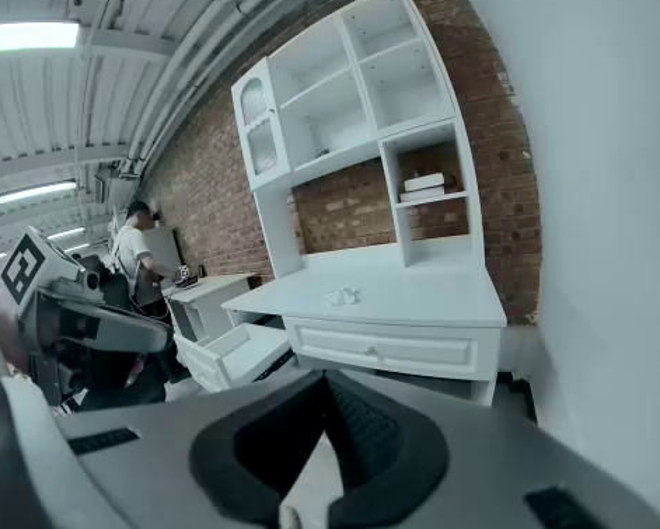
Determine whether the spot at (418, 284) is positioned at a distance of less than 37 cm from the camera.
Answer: No.
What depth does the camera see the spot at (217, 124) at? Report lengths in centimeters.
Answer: 153.8 cm.
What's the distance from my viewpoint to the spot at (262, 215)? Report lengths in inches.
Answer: 44.3 in.
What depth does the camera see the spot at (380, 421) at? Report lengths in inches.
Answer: 2.6 in.
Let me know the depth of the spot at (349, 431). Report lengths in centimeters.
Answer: 8.2 cm.
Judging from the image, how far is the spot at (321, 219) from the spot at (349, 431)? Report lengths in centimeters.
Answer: 125.1 cm.
